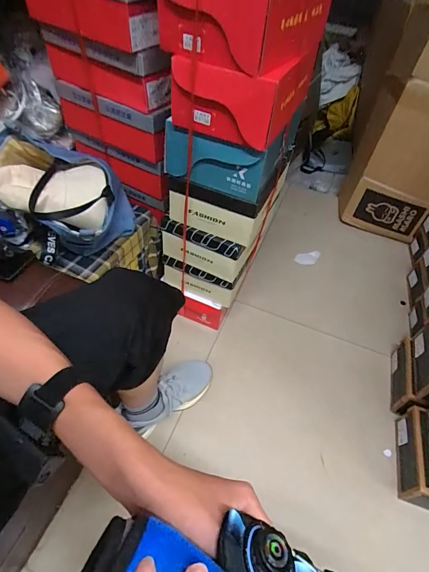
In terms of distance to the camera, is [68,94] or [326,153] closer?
[68,94]

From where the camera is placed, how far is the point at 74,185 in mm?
639

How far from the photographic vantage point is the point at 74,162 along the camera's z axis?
71.1 cm

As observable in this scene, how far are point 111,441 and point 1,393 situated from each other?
0.399 ft

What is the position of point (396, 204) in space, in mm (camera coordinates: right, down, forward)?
(686, -308, 1240)

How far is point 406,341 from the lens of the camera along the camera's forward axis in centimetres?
95.5

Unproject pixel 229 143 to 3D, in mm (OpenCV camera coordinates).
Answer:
(28, -260, 603)

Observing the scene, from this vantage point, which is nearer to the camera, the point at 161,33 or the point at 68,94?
the point at 161,33

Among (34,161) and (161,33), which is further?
(34,161)

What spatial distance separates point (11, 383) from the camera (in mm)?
293

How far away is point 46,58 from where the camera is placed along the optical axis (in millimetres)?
814

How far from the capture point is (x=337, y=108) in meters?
1.672

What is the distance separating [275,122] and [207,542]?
582mm

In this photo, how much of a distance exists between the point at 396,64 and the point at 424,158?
0.436m

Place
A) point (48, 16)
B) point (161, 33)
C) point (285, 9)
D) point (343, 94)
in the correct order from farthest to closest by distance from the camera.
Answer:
point (343, 94) → point (48, 16) → point (161, 33) → point (285, 9)

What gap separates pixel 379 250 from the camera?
1.304 meters

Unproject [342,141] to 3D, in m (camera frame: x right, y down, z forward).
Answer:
(0.657, -0.737, 1.686)

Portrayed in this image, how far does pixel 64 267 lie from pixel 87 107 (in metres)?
0.398

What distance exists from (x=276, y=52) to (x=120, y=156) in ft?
1.511

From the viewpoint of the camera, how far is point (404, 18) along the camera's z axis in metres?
1.144

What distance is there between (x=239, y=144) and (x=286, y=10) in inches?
7.72

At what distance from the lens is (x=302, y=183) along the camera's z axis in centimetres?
170.1

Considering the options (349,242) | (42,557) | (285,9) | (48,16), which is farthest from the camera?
(349,242)
